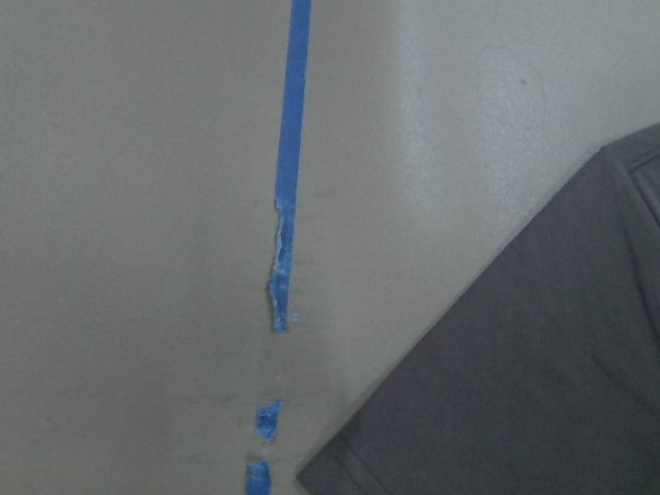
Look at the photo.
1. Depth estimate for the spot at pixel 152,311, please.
~0.208 m
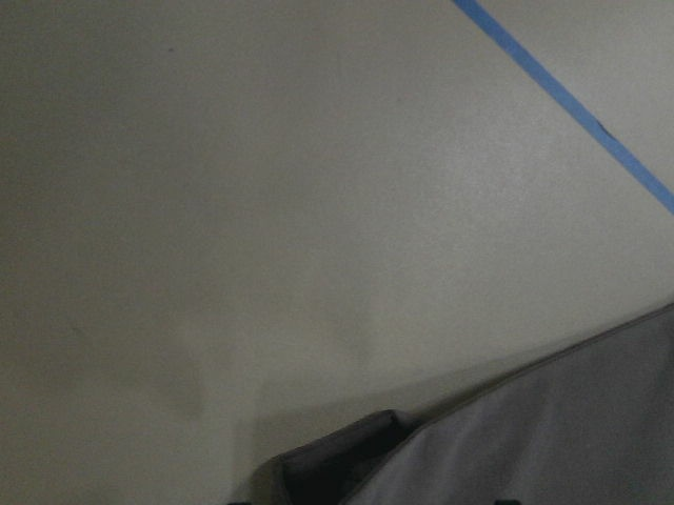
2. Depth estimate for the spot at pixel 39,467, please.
~0.178 m
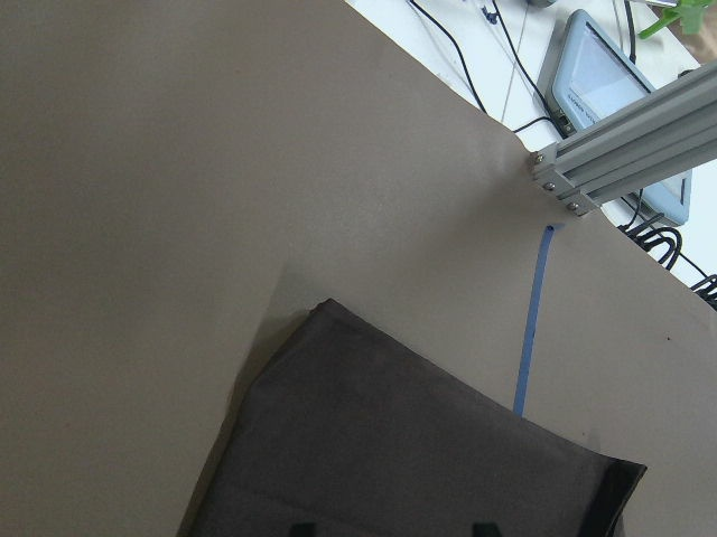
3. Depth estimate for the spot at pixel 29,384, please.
~0.224 m
